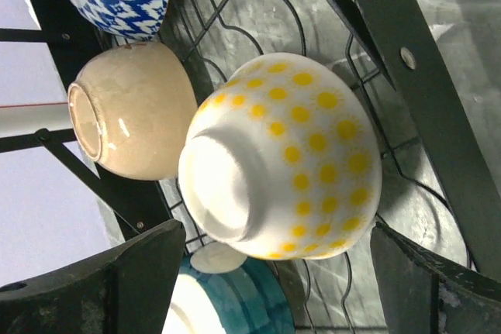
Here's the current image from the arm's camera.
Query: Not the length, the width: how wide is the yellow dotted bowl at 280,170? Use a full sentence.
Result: The yellow dotted bowl at 280,170 is approximately 94 millimeters in width.
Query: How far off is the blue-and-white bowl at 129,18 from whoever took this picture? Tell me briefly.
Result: The depth of the blue-and-white bowl at 129,18 is 247 millimeters.
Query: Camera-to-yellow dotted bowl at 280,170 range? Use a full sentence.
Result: From where the picture was taken, the yellow dotted bowl at 280,170 is about 141 millimeters away.
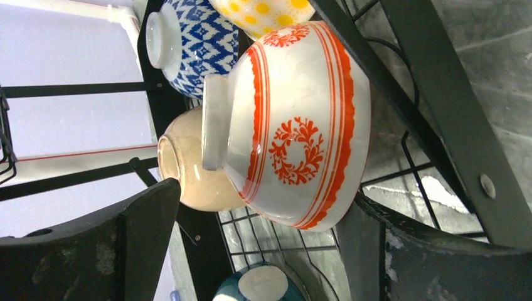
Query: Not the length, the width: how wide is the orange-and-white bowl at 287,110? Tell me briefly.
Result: The orange-and-white bowl at 287,110 is approximately 67 millimeters in width.
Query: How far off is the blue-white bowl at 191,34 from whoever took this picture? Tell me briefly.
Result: The depth of the blue-white bowl at 191,34 is 230 millimeters.
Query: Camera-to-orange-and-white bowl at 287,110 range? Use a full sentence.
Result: From where the picture was taken, the orange-and-white bowl at 287,110 is about 102 millimeters away.
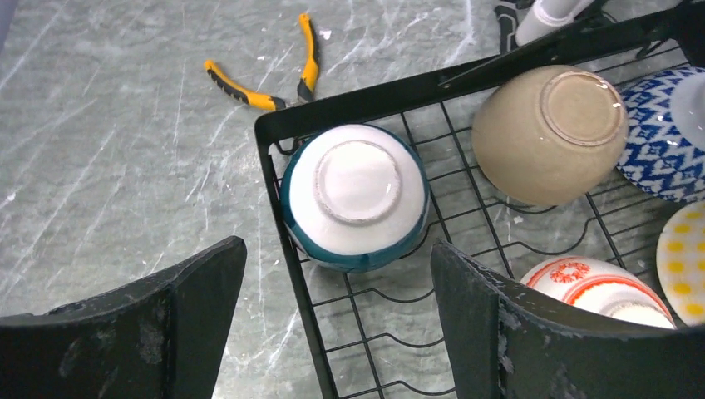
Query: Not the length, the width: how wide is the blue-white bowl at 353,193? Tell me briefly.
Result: The blue-white bowl at 353,193 is approximately 101 millimeters in width.
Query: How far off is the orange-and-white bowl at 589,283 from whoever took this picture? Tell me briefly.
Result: The depth of the orange-and-white bowl at 589,283 is 243 millimeters.
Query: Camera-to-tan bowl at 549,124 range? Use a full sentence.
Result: From where the picture was taken, the tan bowl at 549,124 is about 248 millimeters away.
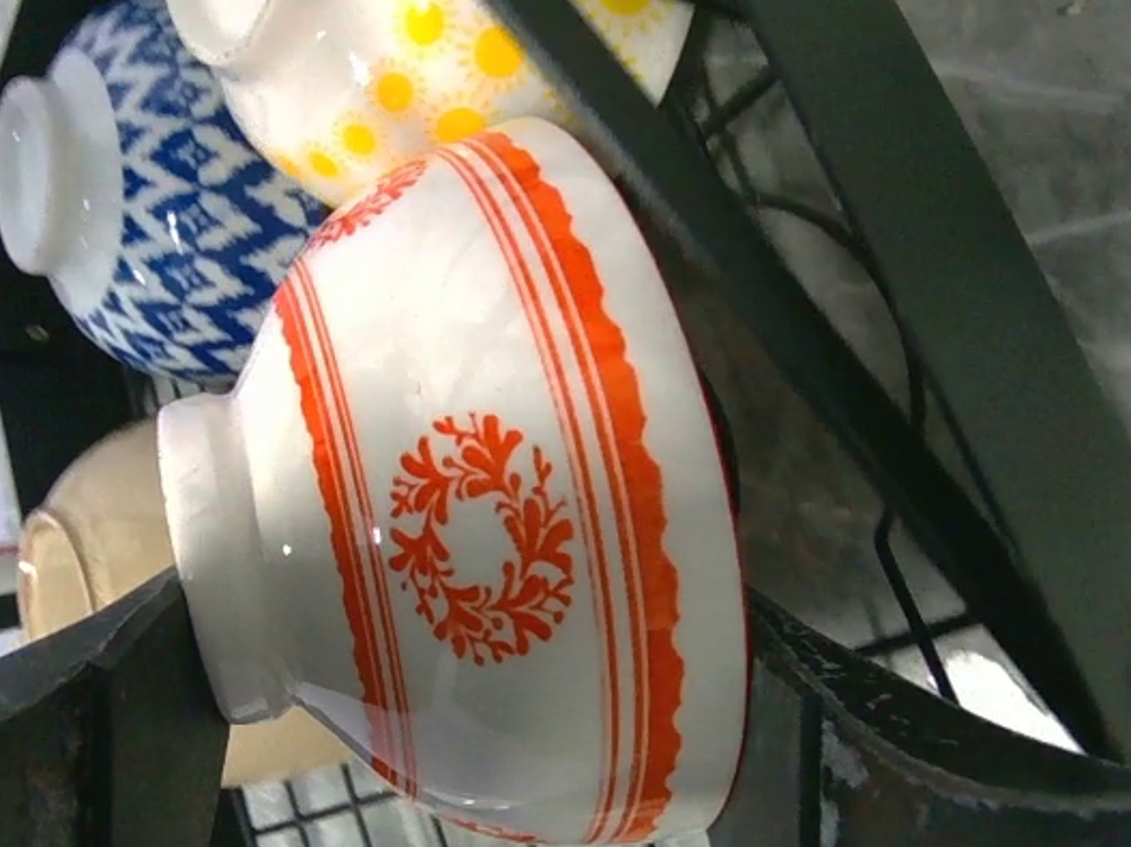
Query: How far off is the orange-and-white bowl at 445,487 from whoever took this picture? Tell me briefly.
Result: The depth of the orange-and-white bowl at 445,487 is 103 millimeters.
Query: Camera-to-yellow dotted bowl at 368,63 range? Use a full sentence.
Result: From where the picture was taken, the yellow dotted bowl at 368,63 is about 149 millimeters away.
